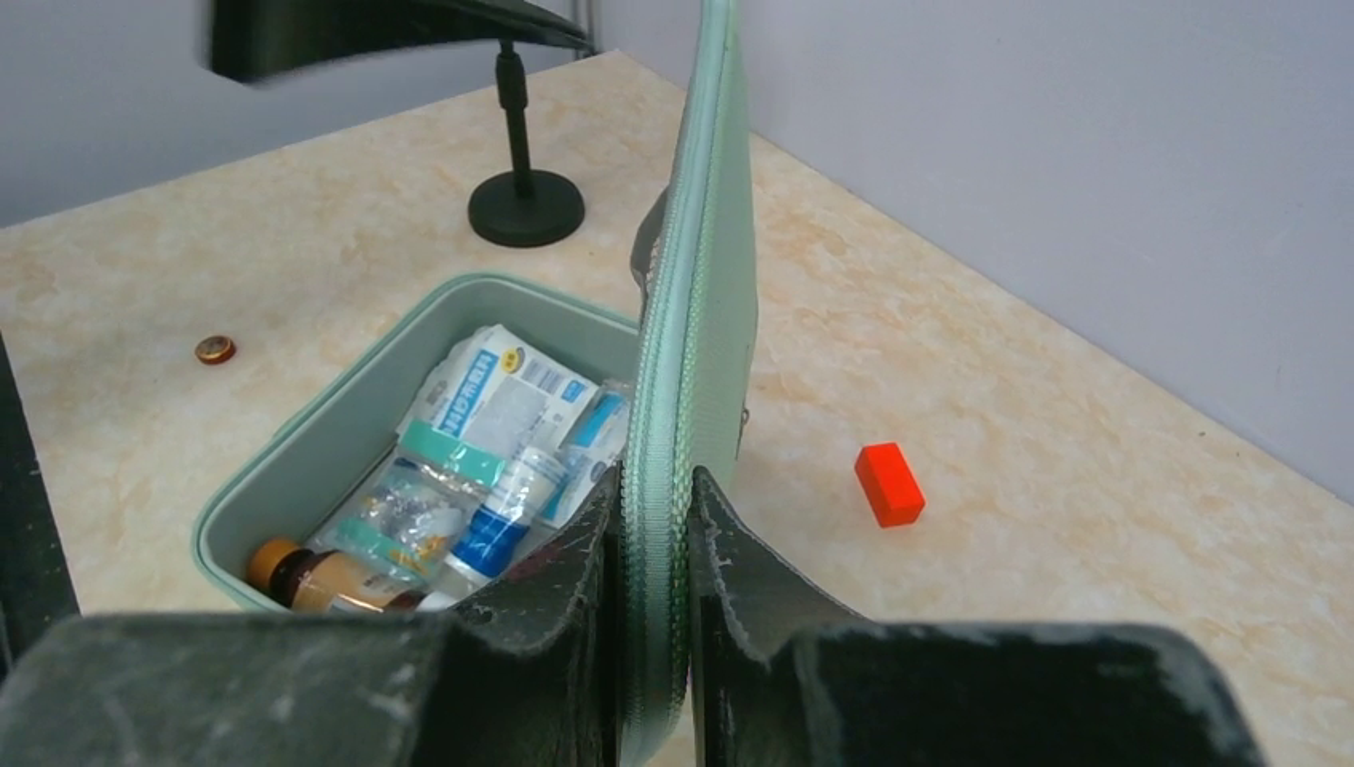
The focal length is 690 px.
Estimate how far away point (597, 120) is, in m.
0.790
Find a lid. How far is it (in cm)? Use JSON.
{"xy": [698, 331], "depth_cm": 13.6}
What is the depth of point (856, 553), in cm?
44.5
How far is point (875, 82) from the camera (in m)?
0.640
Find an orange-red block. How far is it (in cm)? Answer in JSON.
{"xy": [882, 464], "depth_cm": 46.2}
